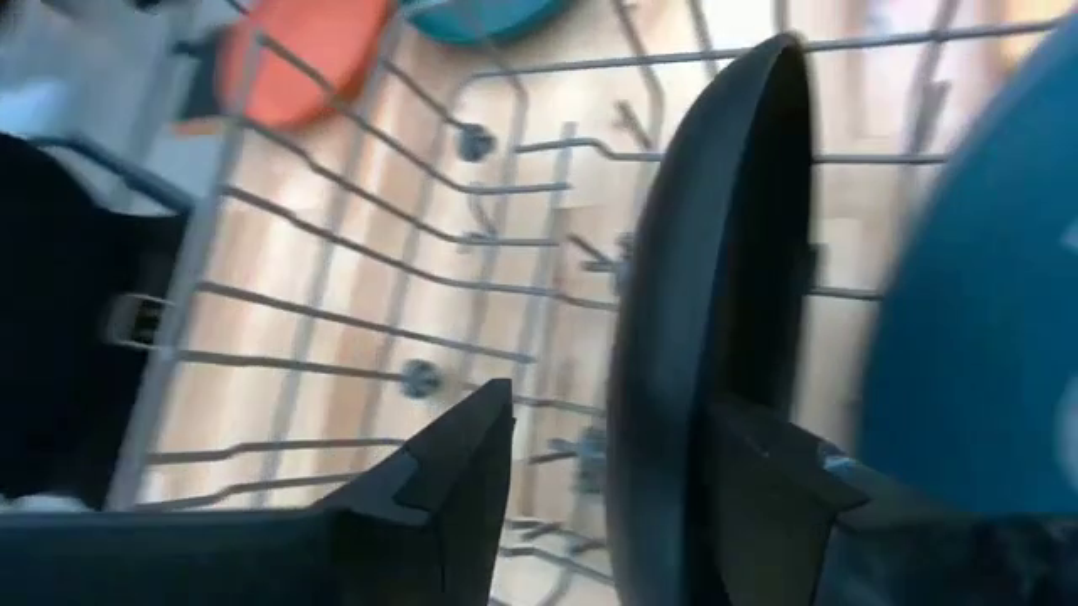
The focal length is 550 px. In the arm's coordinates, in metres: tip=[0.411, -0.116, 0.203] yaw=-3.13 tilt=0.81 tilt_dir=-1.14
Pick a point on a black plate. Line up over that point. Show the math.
Black plate: at (709, 287)
Where the gripper would land: (711, 469)
Gap right in the image ~ 0.025 m
Gap up in the image ~ 0.015 m
Image right, in the arm's axes = (cos(yaw), sin(yaw)) = (cos(-3.13), sin(-3.13)) = (-1.000, -0.012)
Image up, in the arm's axes = (-sin(yaw), cos(yaw)) = (0.012, -1.000)
Move = gap right * image right + gap up * image up = 0.025 * (-1.000, -0.012) + 0.015 * (0.012, -1.000) = (-0.025, -0.015) m
Goal = tip + move = (0.411, -0.116) + (-0.025, -0.015) = (0.386, -0.131) m
Length of the move = sqrt((-0.025)**2 + (-0.015)**2) = 0.029 m
Lined up to begin with (within 0.02 m)? 0.029 >= 0.02, so no
